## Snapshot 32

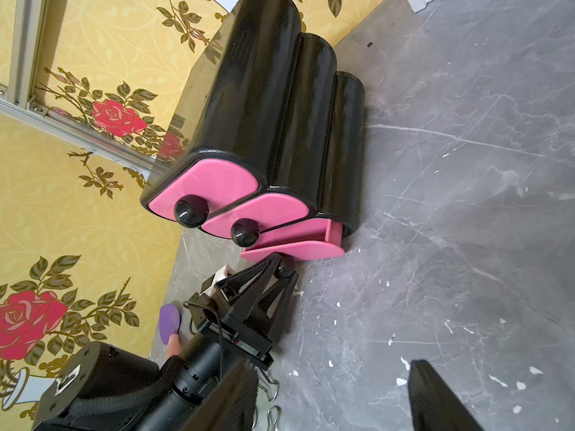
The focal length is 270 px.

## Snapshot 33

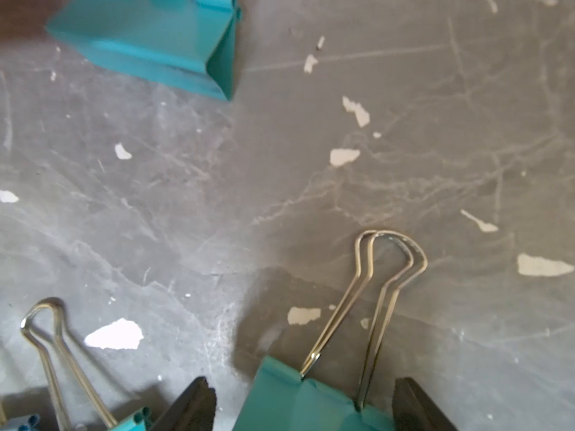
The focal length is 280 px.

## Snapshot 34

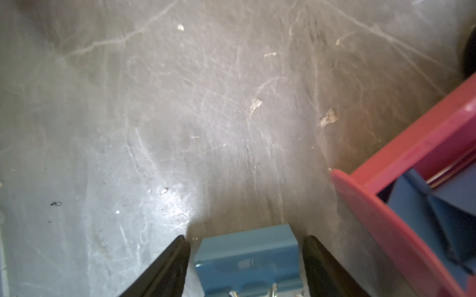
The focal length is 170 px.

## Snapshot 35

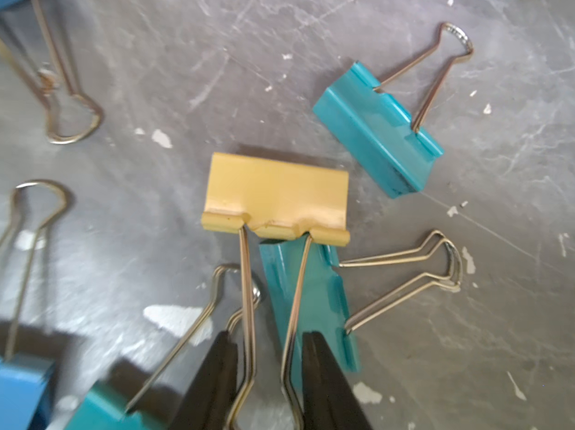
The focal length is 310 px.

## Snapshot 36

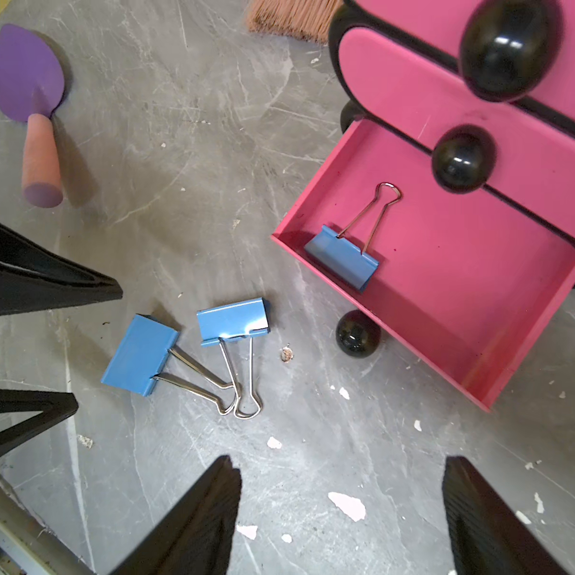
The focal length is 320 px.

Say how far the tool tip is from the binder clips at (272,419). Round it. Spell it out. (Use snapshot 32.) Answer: Twenty-seven centimetres
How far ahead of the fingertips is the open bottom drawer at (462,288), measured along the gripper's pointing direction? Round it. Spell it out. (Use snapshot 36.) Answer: Fifteen centimetres
